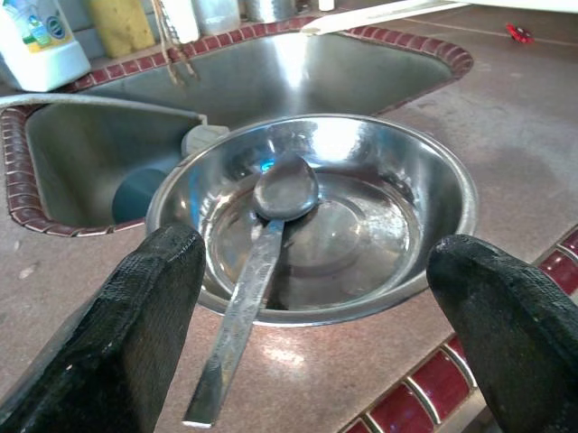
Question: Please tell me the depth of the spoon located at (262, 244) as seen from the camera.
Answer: 0.161m

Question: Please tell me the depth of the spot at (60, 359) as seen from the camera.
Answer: 0.055m

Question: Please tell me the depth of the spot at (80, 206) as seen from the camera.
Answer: 0.425m

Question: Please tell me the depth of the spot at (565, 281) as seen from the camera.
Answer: 0.155m

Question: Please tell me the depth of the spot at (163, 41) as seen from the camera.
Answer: 0.488m

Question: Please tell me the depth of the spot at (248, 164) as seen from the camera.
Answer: 0.219m

